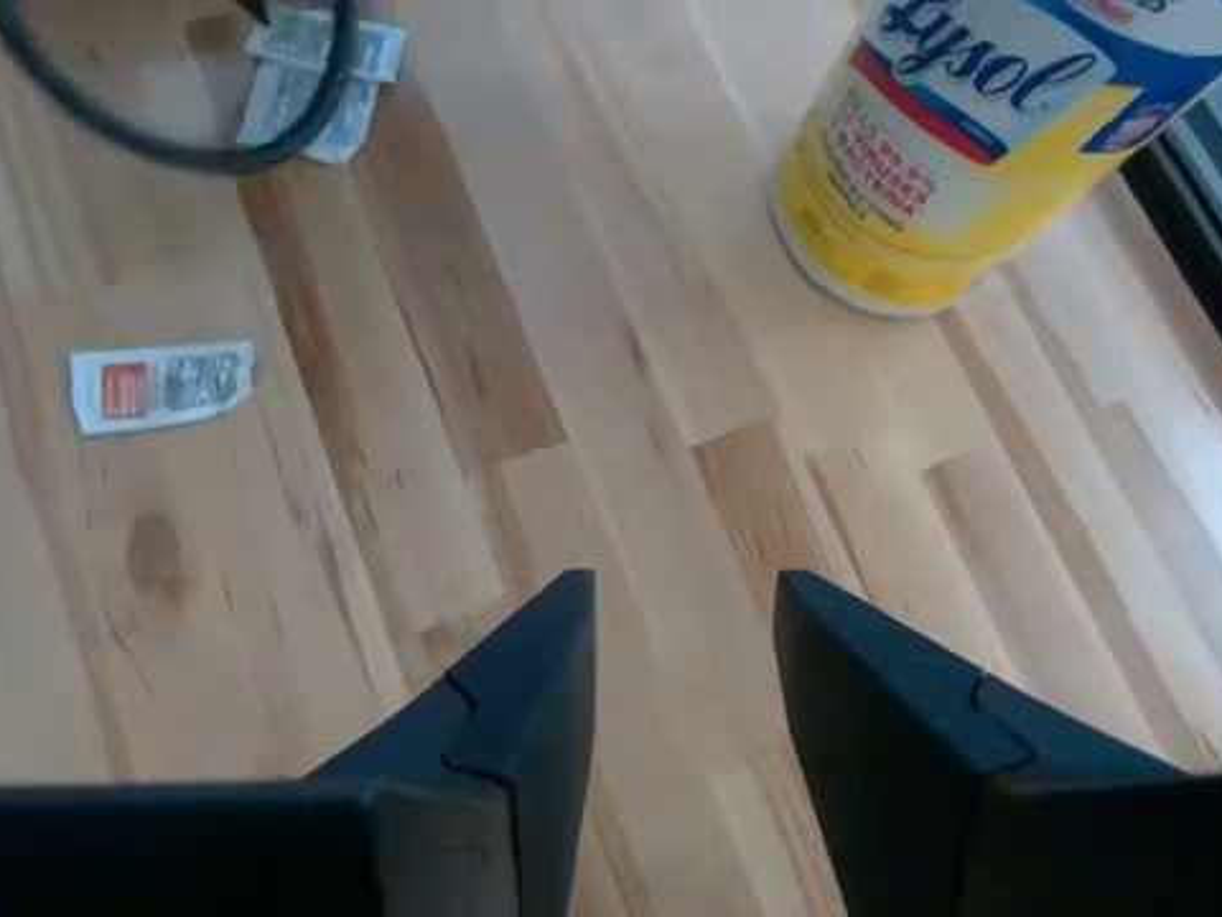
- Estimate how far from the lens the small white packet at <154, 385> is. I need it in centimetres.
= 30.1
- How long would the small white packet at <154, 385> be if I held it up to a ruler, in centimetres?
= 6.1
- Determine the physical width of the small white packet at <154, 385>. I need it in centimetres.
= 3.0
